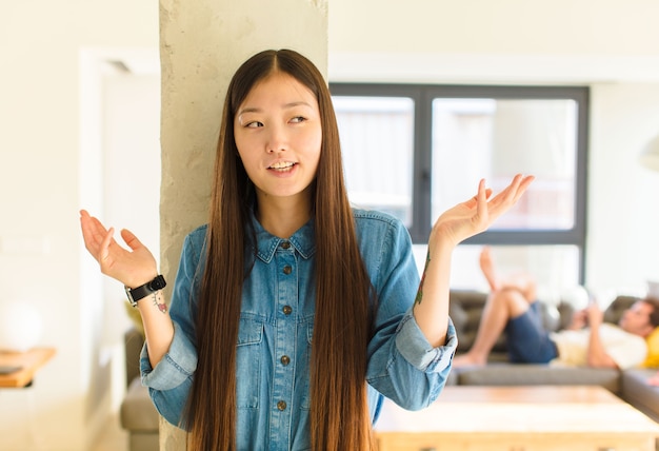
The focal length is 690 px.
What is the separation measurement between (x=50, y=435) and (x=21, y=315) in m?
0.75

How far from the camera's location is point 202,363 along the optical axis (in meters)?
1.17

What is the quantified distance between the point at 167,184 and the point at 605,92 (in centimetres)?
473

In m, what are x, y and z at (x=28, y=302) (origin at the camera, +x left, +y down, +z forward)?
(1.64, 0.42, 3.76)

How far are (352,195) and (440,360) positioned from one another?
13.5 feet

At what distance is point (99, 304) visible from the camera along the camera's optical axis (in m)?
4.23

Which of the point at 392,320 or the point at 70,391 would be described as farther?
the point at 70,391

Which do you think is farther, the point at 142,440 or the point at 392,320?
the point at 142,440

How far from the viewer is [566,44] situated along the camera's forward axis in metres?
3.87

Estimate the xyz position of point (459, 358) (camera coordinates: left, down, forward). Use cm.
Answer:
(-79, 81, 421)

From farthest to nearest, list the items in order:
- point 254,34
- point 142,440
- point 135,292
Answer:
point 142,440, point 254,34, point 135,292

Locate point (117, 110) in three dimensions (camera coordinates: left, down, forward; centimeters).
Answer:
(144, -78, 468)

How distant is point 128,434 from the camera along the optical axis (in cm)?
356

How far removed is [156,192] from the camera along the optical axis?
15.3 ft

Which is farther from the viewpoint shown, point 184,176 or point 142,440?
point 142,440

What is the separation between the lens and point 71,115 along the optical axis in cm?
368

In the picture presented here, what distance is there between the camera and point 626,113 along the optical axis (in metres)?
5.26

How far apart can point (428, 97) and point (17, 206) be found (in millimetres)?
2983

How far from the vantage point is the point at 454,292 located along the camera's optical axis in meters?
4.59

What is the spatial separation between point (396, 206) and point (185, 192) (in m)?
4.09

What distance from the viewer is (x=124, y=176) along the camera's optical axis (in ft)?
15.4

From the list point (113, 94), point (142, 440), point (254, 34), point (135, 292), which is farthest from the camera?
point (113, 94)

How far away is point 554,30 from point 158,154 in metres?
2.64
